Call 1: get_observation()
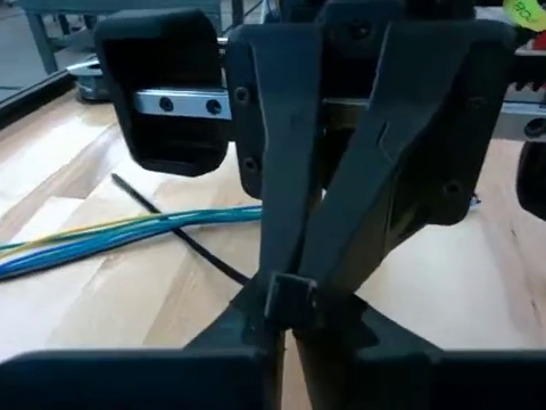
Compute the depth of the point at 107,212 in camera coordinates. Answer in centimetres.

25.5 centimeters

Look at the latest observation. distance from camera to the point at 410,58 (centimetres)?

9.7 centimeters

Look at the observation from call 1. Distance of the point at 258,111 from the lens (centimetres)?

11.8 centimeters

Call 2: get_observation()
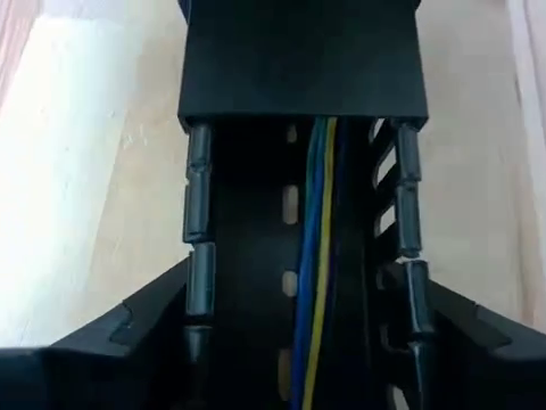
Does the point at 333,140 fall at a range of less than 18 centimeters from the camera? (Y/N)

Y

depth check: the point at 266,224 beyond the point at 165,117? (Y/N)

N

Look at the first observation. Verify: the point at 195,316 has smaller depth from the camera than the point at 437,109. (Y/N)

N

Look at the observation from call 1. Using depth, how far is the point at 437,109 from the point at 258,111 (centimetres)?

5.3 centimeters

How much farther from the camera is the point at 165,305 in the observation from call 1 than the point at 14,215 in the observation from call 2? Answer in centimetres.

8.2 centimeters

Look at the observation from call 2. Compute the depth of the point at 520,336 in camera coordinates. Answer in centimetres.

6.4 centimeters

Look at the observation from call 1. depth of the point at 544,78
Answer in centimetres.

11.5 centimeters

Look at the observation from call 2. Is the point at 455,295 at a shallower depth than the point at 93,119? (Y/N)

Y

